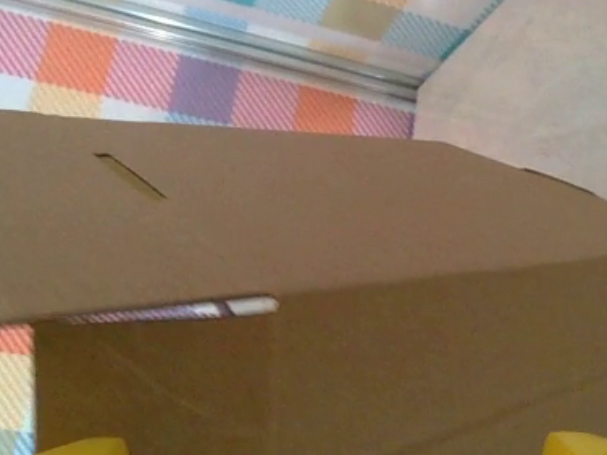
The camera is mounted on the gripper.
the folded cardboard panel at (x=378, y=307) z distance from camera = 0.126 m
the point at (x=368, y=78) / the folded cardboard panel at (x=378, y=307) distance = 0.844 m
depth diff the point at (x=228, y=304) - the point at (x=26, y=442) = -0.642 m
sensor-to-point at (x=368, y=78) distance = 0.932 m
